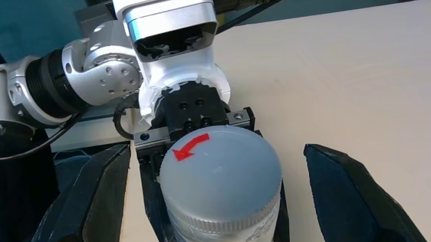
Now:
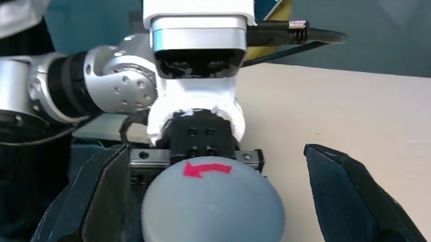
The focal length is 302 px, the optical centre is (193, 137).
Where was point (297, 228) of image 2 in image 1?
[291, 179]
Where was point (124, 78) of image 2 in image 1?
[107, 69]
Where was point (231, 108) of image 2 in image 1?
[214, 74]
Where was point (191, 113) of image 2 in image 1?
[178, 88]
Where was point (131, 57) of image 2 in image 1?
[108, 47]
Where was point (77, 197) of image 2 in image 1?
on the gripper
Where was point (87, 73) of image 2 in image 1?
[68, 71]
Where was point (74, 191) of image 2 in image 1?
on the gripper
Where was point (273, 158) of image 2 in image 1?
[256, 122]
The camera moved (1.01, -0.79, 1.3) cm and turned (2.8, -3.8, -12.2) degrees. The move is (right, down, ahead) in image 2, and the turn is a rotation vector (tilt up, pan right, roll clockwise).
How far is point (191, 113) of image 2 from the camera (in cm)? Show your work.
Same point in image 1: (178, 88)
Lens distortion: small
With the camera's turn undone = (178, 88) rotated by (-2.8, 3.8, 12.2) degrees = (207, 103)
Parallax in x = 207 - 191 = 16 px
Pixels from centre = 207 - 193 = 14 px
Depth = (focal length * move right - pixels from centre * move ahead) / parallax = (302 * 1.01 - 14 * 1.3) / 16 = (305.02 - 18.2) / 16 = 286.82 / 16 = 17.9 cm
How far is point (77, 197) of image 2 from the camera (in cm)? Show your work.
Same point in image 1: it moves with the camera, so can't triangulate
Depth ~ 8.5 cm
